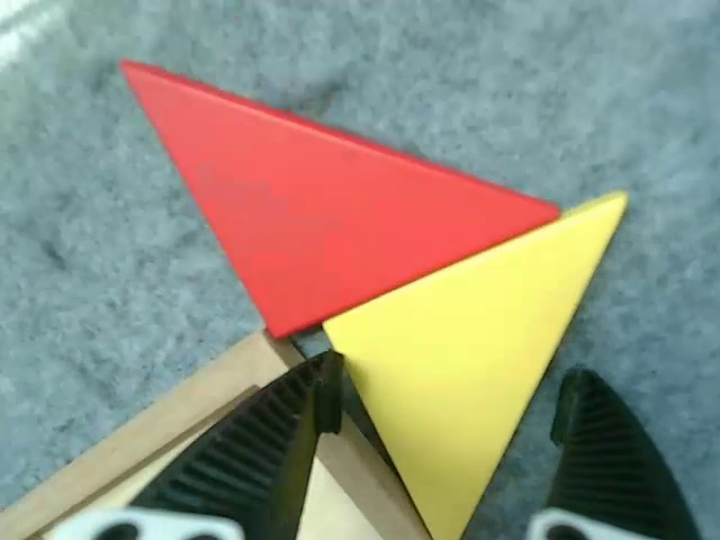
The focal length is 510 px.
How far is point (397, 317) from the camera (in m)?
0.113
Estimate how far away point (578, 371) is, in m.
0.109
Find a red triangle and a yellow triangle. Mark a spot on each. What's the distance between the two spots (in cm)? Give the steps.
Red triangle: pixel (326, 218), depth ≈ 10.8 cm
Yellow triangle: pixel (448, 353), depth ≈ 11.2 cm
Gap across the image ≈ 4.0 cm
Depth gap = 11.2 - 10.8 = 0.4 cm
Distance = √(gap across the image² + depth gap²) = √(4.0² + 0.4²) = 4.0 cm
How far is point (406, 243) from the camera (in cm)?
10.6
